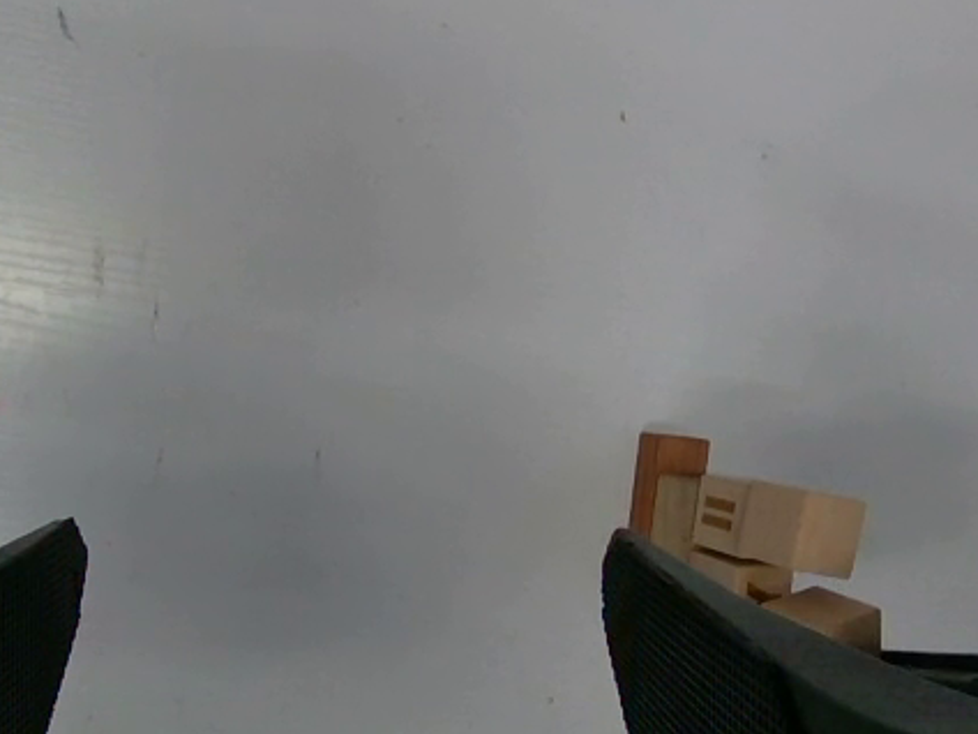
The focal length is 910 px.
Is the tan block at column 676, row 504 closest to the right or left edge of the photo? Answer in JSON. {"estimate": "right"}
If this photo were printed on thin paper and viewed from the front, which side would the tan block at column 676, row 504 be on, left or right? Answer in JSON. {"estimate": "right"}
